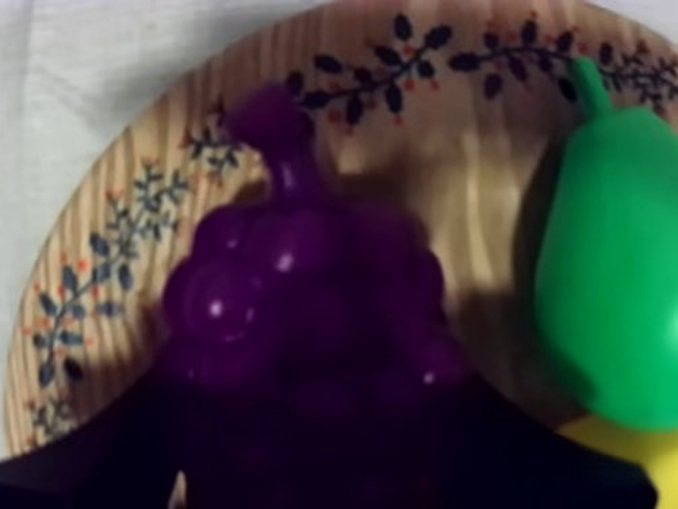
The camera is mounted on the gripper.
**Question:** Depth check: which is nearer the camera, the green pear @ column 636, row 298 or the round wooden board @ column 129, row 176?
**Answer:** Going with the green pear.

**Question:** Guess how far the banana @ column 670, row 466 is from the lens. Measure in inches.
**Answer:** It's roughly 4.3 inches from the lens.

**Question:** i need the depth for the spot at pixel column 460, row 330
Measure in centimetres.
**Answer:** Close to 13.7 centimetres.

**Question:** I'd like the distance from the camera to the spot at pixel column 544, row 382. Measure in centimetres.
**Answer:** Around 13.7 centimetres.

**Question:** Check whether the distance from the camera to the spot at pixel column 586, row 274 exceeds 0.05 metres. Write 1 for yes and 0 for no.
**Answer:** 1

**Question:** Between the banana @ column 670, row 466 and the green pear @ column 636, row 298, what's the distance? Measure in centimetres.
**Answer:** About 5.7 centimetres.

